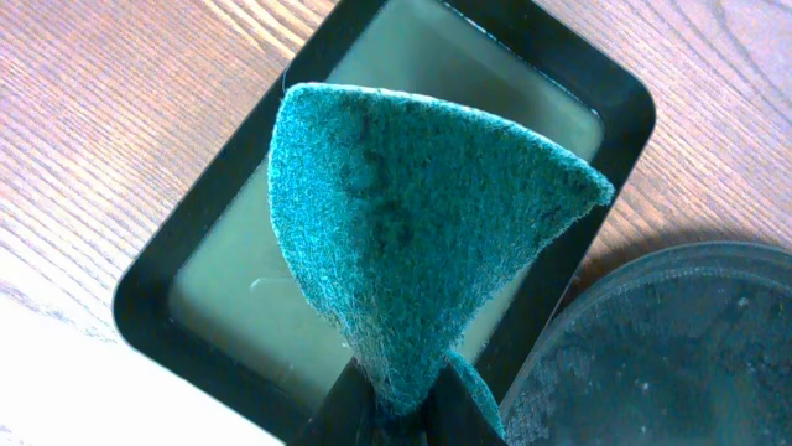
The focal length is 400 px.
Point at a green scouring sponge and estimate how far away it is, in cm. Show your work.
Pixel: (425, 193)
Endpoints: (286, 97), (495, 292)
Span in the image = √((495 − 286)² + (292 − 97)²) = 286 px
True span ≈ 5.2 cm
Depth = focal length × true span / span in the image = 400 × 5.2 / 286 = 7.3 cm
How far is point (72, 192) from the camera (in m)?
0.218
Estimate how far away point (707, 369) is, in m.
0.261
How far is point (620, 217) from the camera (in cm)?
26.8
